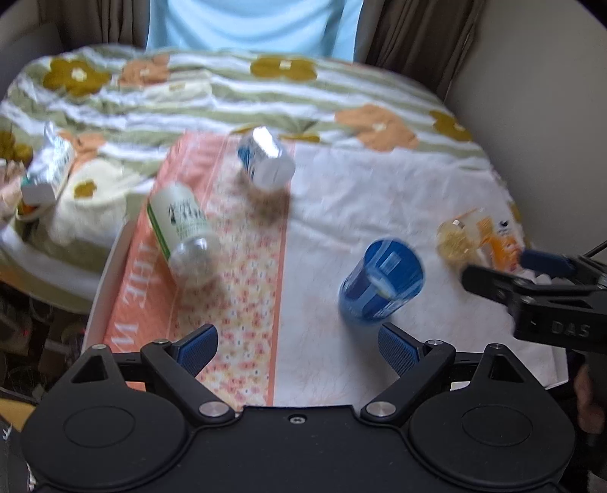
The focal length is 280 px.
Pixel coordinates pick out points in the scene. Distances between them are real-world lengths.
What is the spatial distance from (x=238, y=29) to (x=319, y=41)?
1.461 ft

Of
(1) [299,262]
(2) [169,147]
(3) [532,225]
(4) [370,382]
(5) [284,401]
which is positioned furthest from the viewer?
(3) [532,225]

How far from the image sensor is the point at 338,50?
124.9 cm

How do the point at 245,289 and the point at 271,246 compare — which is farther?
the point at 271,246

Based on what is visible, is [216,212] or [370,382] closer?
[370,382]

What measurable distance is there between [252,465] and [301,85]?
108.1 centimetres

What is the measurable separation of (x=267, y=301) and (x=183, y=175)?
222 millimetres

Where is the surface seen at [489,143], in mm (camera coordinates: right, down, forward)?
(865, -542, 973)

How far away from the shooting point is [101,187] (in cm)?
55.5

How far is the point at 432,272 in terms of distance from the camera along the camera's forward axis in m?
0.361

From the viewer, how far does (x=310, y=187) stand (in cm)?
40.0

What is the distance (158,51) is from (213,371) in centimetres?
138.2

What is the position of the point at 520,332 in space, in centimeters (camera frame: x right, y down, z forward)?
(11.3, 3.4, 10.7)

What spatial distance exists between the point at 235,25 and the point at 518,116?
1.418 metres

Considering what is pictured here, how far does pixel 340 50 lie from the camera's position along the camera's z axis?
1.247m

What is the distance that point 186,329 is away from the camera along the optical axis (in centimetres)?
27.7

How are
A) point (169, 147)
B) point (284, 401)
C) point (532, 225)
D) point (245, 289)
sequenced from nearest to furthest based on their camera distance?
point (284, 401)
point (245, 289)
point (169, 147)
point (532, 225)

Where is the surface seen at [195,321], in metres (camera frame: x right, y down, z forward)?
(-0.109, 0.061, 0.284)

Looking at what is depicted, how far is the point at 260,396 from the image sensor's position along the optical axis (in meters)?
0.256

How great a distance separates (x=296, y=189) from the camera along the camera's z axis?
1.291ft

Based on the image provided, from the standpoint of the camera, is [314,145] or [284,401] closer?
[284,401]

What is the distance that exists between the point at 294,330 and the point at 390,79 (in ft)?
4.095

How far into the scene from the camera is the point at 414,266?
26.3 centimetres
